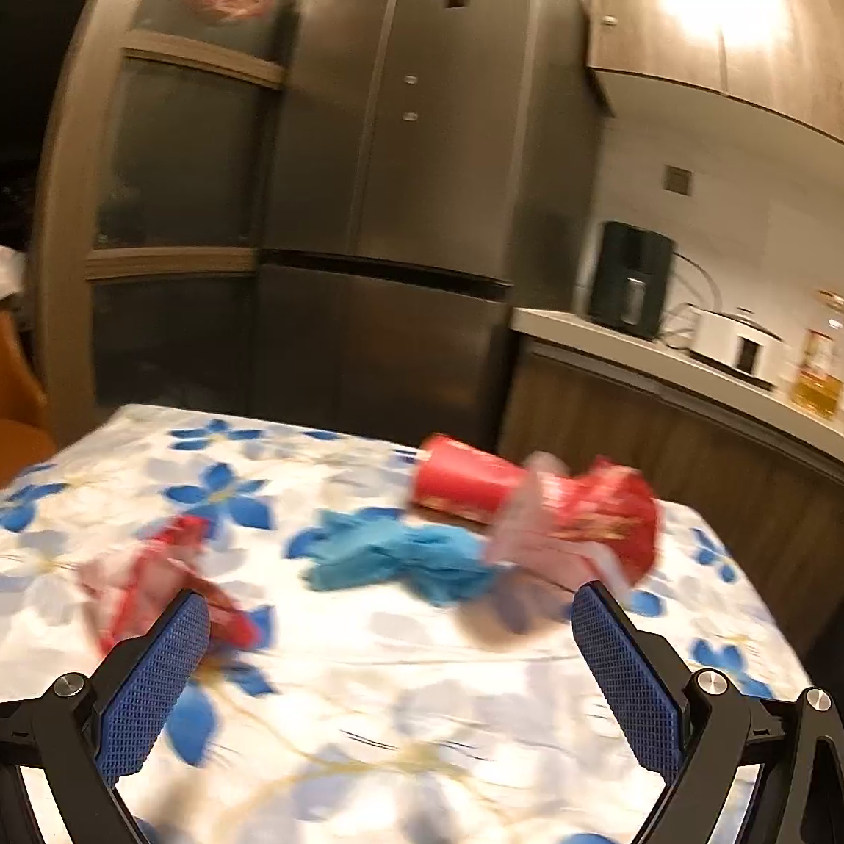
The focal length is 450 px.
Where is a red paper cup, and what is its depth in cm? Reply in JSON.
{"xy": [467, 482], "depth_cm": 35.3}
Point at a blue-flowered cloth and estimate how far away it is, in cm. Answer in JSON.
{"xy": [438, 770], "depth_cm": 17.5}
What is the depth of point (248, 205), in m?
1.11
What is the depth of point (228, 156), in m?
0.98
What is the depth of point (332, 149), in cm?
86.2
